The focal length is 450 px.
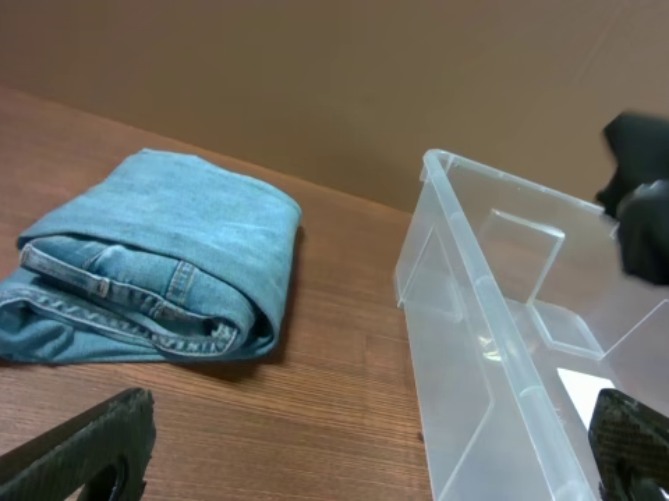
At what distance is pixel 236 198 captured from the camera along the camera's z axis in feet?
1.396

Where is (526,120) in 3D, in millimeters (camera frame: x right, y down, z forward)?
(243, -165, 551)

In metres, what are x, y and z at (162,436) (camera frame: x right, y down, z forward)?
(-0.095, 0.104, 0.262)

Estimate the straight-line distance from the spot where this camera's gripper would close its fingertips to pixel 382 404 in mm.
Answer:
245

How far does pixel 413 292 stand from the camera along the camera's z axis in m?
0.395

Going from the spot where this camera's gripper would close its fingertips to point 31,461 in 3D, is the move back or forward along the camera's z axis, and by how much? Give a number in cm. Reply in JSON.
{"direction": "back", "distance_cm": 2.7}

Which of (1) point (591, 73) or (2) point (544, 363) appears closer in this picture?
(2) point (544, 363)

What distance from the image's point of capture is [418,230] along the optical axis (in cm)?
39.7

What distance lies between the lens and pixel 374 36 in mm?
512

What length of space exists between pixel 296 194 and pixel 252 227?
187 mm

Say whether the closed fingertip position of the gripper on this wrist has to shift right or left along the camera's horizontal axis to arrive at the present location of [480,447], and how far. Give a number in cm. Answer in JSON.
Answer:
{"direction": "right", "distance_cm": 6.8}

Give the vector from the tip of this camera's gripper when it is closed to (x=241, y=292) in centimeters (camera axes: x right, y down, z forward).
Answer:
(-6.9, -0.5, 21.5)

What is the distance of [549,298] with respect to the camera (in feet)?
1.704

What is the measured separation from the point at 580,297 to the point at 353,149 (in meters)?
0.335

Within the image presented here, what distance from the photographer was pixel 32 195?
410 mm

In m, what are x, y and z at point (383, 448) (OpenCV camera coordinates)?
(0.033, 0.130, 0.294)

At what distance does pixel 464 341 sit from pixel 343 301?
16.0cm

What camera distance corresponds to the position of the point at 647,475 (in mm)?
73

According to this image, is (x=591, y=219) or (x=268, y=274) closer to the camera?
(x=268, y=274)

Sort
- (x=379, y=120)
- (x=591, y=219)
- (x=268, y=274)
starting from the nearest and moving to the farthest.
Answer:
(x=268, y=274) → (x=591, y=219) → (x=379, y=120)

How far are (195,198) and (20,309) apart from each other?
0.538 ft

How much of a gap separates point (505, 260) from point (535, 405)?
329 mm

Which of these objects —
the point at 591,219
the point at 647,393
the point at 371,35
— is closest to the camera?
the point at 647,393

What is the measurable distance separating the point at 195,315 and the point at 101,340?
0.197 ft

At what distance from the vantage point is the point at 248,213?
40.9 cm

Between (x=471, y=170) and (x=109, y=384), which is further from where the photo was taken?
(x=471, y=170)

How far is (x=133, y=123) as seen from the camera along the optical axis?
58.2 cm
